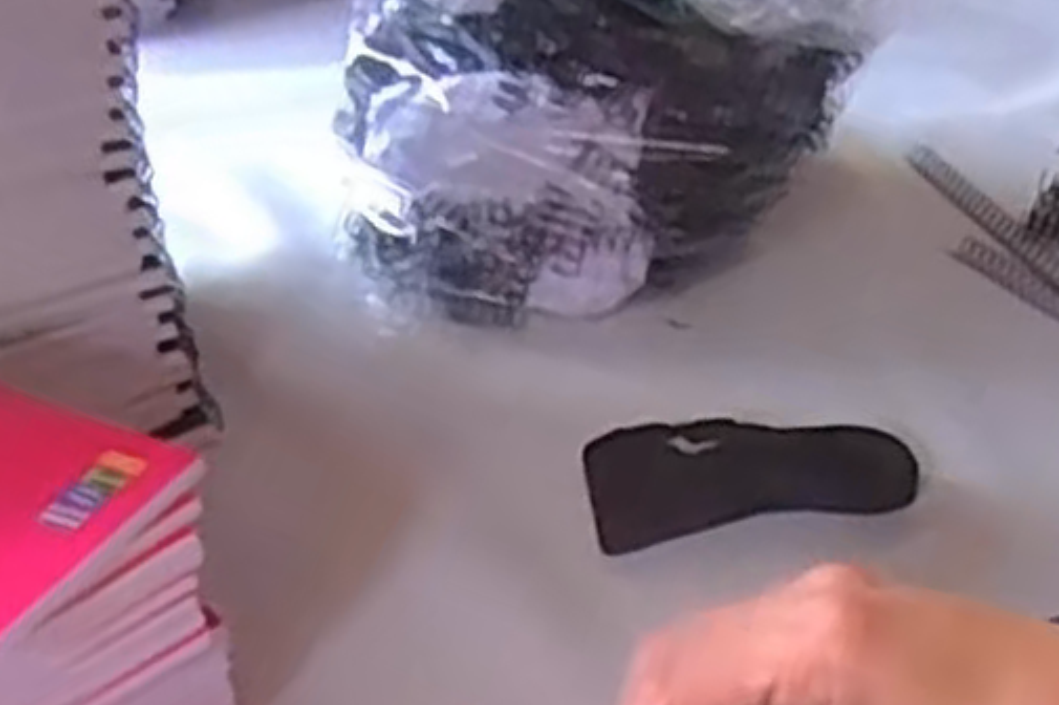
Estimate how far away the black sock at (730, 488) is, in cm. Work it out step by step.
Endpoints: (588, 498), (911, 448)
True size ≈ 12.3 cm
Size in the image = √((911 − 588)² + (498 − 448)²) = 327 px
Focal length ≈ 1450 px
Distance = focal length × true size ÷ size in the image = 1450 × 12.3 ÷ 327 = 54.5 cm
